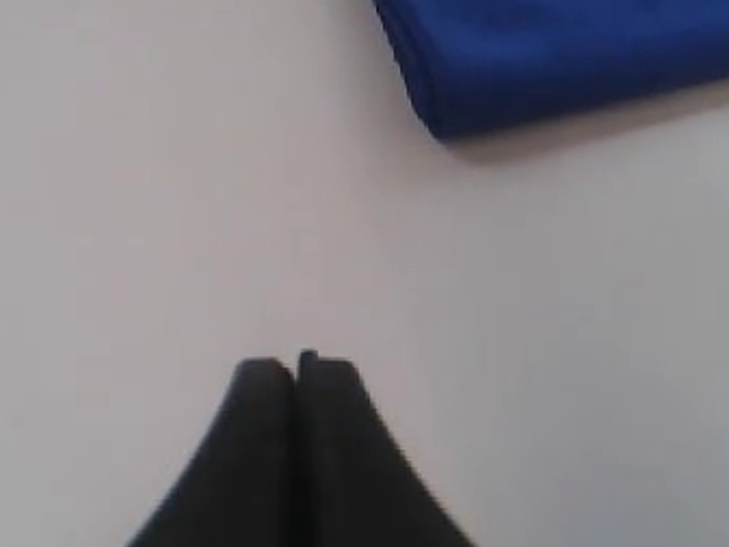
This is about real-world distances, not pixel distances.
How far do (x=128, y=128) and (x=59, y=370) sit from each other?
92 mm

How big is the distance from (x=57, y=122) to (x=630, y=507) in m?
0.224

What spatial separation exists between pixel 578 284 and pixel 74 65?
7.64 inches

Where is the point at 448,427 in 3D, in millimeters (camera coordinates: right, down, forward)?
(25, 46, 331)

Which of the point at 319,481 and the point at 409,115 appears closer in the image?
the point at 319,481

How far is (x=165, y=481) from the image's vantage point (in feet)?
1.036

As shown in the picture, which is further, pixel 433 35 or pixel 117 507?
pixel 433 35

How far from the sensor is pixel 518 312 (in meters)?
0.350

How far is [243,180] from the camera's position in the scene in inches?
14.31

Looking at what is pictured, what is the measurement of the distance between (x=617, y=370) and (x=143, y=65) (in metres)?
0.194

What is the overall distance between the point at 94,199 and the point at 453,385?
0.134 meters

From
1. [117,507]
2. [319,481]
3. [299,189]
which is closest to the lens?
[319,481]

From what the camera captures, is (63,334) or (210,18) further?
(210,18)

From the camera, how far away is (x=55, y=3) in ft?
1.287

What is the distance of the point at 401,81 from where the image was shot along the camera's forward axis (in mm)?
388

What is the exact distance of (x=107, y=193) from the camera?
1.171ft

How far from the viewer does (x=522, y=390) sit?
1.109 feet

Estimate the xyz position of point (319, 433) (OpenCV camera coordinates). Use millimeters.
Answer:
(-4, 14, 98)

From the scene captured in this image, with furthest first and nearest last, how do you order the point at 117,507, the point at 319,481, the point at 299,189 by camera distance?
1. the point at 299,189
2. the point at 117,507
3. the point at 319,481

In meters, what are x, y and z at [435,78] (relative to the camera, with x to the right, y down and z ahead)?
(0.025, -0.066, 0.361)

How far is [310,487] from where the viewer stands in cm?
9.2

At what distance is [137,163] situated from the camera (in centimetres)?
36.3
